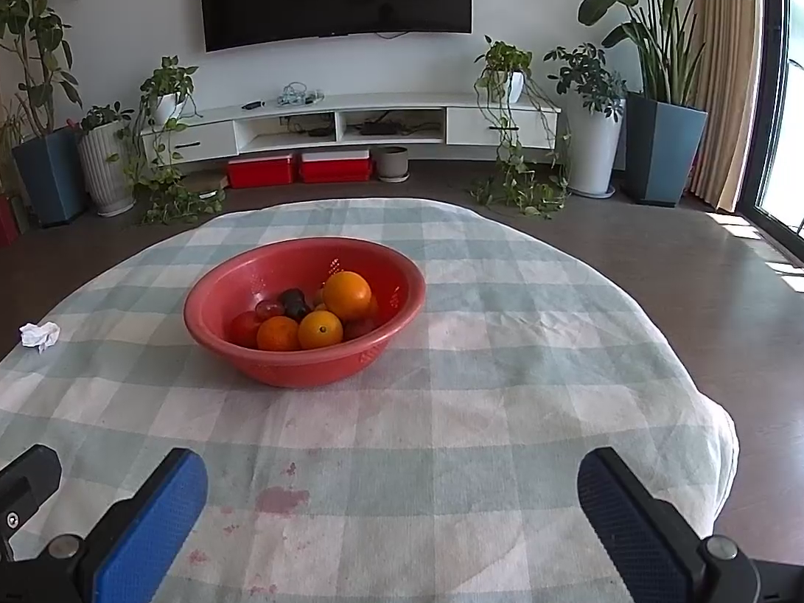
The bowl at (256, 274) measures 18.0 centimeters across.
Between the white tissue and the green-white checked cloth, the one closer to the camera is the green-white checked cloth.
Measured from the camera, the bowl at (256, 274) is 42.2 centimeters away.
